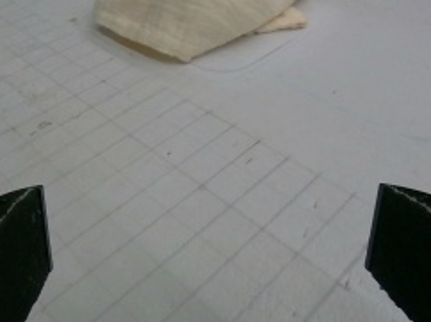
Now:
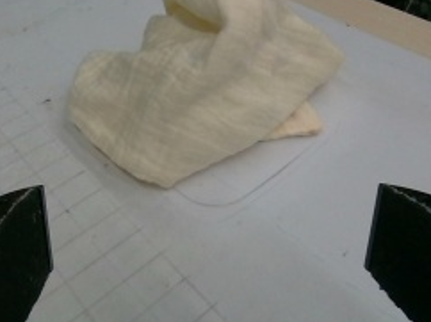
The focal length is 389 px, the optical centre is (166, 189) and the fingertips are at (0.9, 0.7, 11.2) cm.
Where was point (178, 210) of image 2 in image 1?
[197, 75]
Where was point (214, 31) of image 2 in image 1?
out of view
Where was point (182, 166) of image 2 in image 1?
[198, 39]
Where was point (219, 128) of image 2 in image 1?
[227, 6]
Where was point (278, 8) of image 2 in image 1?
out of view
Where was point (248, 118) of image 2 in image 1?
[249, 0]
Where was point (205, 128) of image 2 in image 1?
[216, 5]
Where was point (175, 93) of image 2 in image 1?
out of view
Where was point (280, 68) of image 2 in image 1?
out of view
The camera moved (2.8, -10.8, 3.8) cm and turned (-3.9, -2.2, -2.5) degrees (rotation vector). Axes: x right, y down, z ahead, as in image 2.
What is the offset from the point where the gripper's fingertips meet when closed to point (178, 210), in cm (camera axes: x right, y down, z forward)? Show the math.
In image 1: (197, 75)
Lens distortion: small
With the camera's turn undone = (197, 75) rotated by (3.9, 2.2, 2.5) degrees = (219, 47)
Disparity in y = 47 - 210 = -163 px
Pixels from centre = 47 - 189 = -142 px
Depth = (focal length · move down - pixels from centre · move ahead) / disparity = (389 · (-10.8) - (-142) · 3.8) / (-163) = (-4201.2 - (-539.6)) / (-163) = -3661.6 / (-163) = 22.5 cm
Right of the camera = (x - centre x) · depth / focal length = (178 - 166) · 22.5 / 389 = 0.7 cm
Down from the camera = (y - centre y) · depth / focal length = (210 - 189) · 22.5 / 389 = 1.2 cm
Offset = (right, down, depth) - fingertips = (0.7, 1.2, 22.5) - (0.9, 0.7, 11.2) = (-0.2, 0.5, 11.3) cm
Between the fingers? no
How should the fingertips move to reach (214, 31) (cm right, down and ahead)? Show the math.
In image 1: out of view, so can't triangulate
Depth ≈ 21.5 cm
Right of the camera = (x - centre x) · depth / focal length = (214 - 166) · 21.5 / 389 = 2.7 cm
Down from the camera = (y - centre y) · depth / focal length = (31 - 189) · 21.5 / 389 = -8.7 cm
Offset = (right, down, depth) - fingertips = (2.7, -8.7, 21.5) - (0.9, 0.7, 11.2) = (1.8, -9.4, 10.3) cm
Between the fingers? no
